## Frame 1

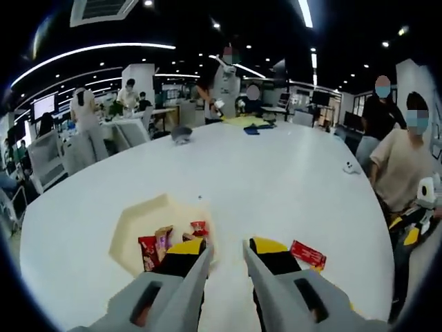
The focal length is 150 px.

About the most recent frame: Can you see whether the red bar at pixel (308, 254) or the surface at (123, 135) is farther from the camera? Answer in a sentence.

Given the red bar at pixel (308, 254) and the surface at (123, 135), the farther one from the lens is the surface at (123, 135).

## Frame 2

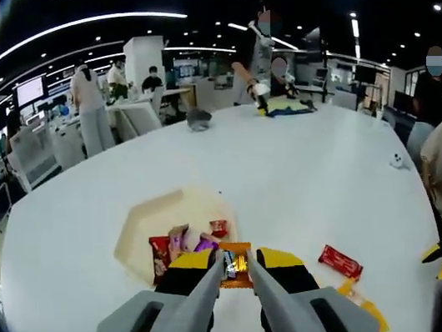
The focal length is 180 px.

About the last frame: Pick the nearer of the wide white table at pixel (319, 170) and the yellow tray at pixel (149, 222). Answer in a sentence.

The nearer to the camera, of the wide white table at pixel (319, 170) and the yellow tray at pixel (149, 222), is the yellow tray.

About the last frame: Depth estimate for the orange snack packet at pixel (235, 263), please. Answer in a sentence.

Judging by eye, the orange snack packet at pixel (235, 263) is 105 mm from the camera.

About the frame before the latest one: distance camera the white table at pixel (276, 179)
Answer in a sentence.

From the lens, the white table at pixel (276, 179) is about 450 mm away.

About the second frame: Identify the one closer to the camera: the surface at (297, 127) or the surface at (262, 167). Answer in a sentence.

In the comparison between the surface at (297, 127) and the surface at (262, 167), the closer to the camera is the surface at (262, 167).

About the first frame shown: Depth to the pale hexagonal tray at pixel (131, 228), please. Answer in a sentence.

The pale hexagonal tray at pixel (131, 228) sits 241 mm from the camera.

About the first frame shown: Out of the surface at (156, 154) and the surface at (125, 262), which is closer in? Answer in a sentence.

The surface at (156, 154) and the surface at (125, 262) differ in depth, and the closer of them is the surface at (125, 262).

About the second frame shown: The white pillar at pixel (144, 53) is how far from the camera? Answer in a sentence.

The distance between the camera and the white pillar at pixel (144, 53) comes out to 4045 mm.

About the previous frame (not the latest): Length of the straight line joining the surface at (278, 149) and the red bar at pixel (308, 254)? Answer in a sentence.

The vector from the surface at (278, 149) to the red bar at pixel (308, 254) has a length of 578 mm.

